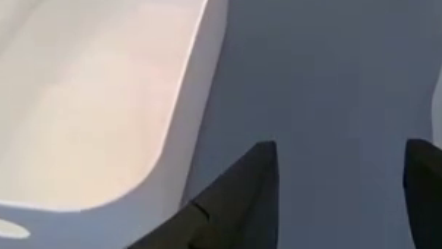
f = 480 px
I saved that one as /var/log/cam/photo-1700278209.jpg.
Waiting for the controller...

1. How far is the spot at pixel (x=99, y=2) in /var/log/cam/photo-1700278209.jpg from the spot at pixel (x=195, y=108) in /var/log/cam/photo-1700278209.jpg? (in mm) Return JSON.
{"value_mm": 141}
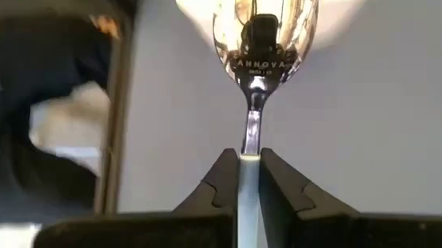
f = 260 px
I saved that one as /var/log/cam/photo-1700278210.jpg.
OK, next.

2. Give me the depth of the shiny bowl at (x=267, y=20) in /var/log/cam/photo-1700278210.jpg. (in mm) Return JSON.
{"value_mm": 86}
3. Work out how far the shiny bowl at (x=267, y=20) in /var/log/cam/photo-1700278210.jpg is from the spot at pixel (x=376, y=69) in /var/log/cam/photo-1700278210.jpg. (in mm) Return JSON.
{"value_mm": 176}
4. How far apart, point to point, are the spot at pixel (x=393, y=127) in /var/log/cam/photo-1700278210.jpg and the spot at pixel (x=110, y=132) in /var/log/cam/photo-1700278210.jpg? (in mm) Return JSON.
{"value_mm": 246}
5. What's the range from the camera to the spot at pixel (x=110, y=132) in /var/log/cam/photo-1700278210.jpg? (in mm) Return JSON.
{"value_mm": 246}
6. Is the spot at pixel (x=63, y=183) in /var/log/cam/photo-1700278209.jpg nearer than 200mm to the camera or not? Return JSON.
{"value": false}
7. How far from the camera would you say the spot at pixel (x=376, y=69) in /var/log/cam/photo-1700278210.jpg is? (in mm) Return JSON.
{"value_mm": 218}
